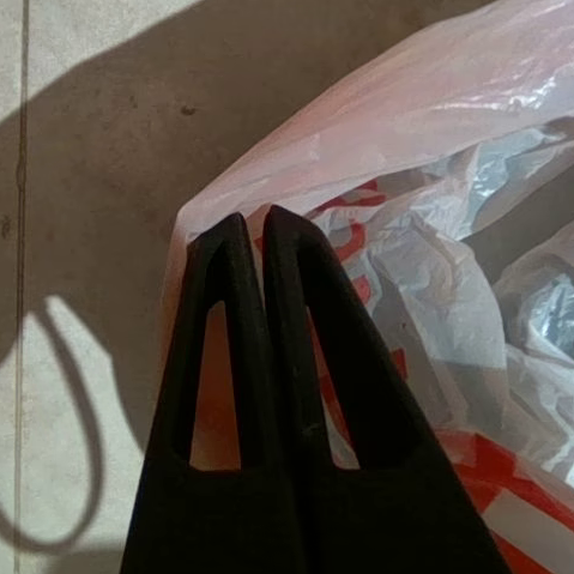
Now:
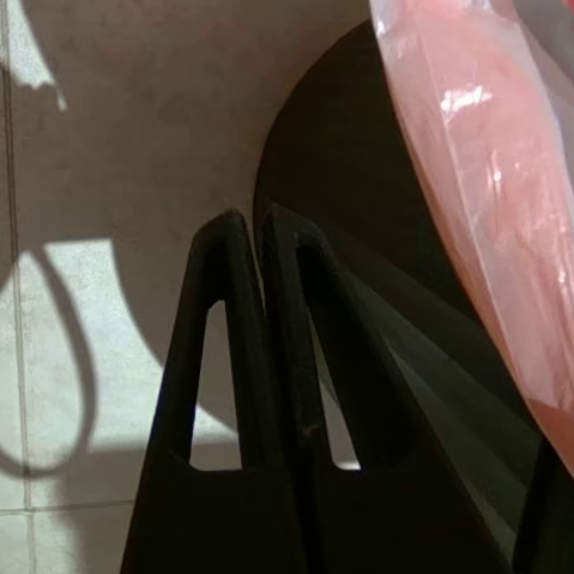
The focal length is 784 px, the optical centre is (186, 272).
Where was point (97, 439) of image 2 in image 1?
[87, 537]
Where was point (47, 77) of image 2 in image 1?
[59, 195]
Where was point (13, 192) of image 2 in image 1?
[21, 298]
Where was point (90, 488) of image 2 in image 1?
out of view
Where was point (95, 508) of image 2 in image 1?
out of view
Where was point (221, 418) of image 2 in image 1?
hidden
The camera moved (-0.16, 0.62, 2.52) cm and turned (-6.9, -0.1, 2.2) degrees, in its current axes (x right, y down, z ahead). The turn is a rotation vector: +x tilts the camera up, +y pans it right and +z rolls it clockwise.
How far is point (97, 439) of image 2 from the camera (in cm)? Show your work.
In image 1: (87, 537)
Lens distortion: small
With the camera's turn undone = (87, 537) rotated by (6.9, 0.1, -2.2) degrees = (100, 439)
Disparity in x = 100 - 97 = 3 px, too small to triangulate
Depth by eye: about 38.3 cm
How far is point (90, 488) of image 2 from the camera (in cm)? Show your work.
In image 1: out of view, so can't triangulate
Depth by eye: about 38.9 cm
